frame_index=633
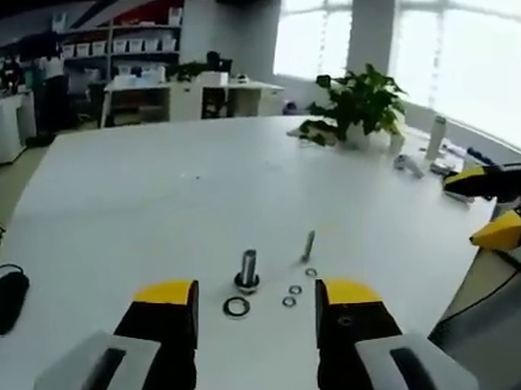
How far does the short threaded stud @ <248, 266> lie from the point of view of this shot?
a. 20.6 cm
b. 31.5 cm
b.
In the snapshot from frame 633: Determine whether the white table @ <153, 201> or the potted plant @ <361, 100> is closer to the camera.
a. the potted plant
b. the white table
b.
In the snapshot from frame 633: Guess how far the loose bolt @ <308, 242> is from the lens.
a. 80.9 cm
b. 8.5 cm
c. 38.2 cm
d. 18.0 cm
c.
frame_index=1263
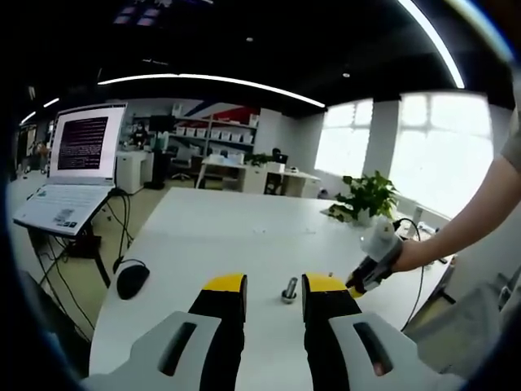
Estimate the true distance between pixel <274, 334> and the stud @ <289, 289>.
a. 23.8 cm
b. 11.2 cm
b.
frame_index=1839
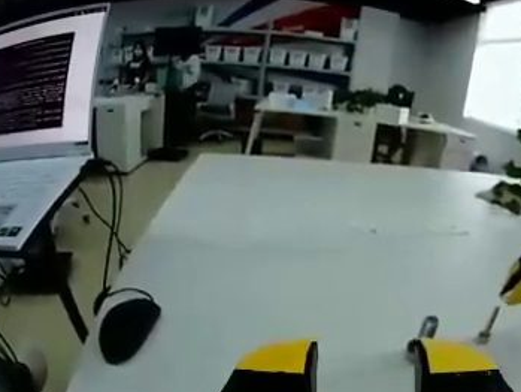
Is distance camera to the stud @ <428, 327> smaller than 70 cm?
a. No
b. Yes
b.
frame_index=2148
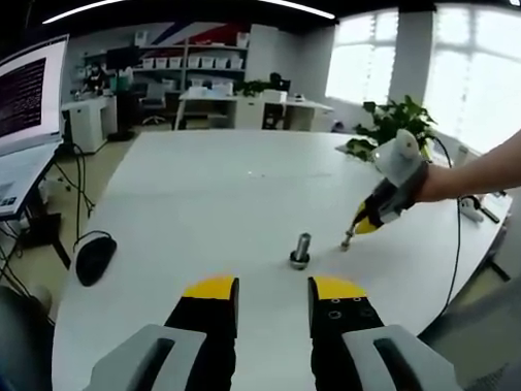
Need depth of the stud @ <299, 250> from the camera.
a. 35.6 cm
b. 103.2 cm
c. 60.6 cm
a.
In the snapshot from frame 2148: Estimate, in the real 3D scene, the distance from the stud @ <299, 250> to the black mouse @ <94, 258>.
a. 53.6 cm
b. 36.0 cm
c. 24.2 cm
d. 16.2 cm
b.
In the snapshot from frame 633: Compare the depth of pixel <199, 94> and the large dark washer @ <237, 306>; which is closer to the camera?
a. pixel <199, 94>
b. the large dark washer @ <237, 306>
b.
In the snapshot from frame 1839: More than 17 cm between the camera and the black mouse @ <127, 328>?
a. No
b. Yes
b.
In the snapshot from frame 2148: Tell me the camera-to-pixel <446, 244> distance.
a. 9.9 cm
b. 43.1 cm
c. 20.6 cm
b.
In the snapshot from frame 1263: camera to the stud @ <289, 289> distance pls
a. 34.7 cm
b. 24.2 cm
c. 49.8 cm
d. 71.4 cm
a.
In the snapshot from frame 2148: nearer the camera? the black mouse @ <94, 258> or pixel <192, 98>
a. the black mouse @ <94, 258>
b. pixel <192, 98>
a.
